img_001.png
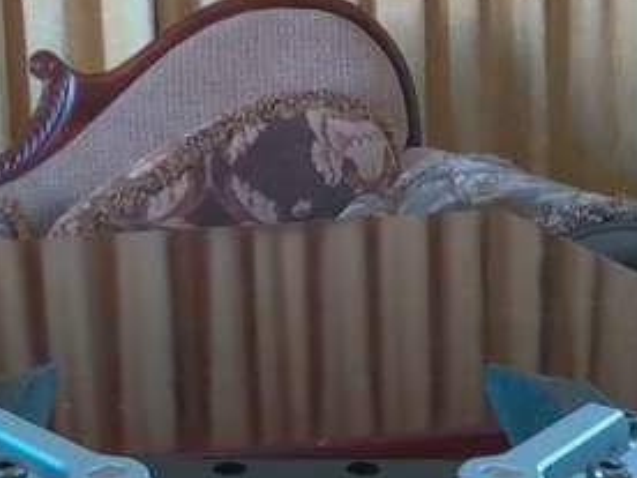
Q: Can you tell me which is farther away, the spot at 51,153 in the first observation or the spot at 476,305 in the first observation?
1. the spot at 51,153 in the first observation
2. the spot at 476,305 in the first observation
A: 1
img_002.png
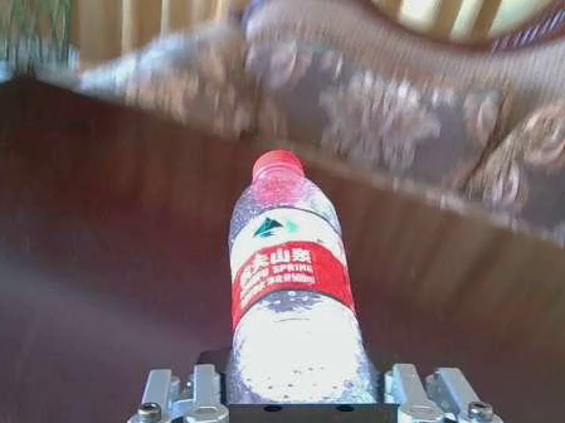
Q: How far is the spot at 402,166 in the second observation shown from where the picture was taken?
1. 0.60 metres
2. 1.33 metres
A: 2
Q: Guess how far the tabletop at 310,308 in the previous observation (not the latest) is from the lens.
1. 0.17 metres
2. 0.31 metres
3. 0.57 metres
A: 3
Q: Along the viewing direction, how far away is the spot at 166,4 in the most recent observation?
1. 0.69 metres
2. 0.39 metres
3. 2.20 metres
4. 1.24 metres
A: 3
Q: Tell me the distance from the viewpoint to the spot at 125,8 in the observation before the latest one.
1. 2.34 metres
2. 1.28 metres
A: 1
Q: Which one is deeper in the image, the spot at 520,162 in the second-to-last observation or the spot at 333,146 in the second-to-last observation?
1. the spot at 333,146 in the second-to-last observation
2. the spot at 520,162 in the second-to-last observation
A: 2
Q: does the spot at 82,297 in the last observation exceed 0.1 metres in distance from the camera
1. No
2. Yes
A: 2
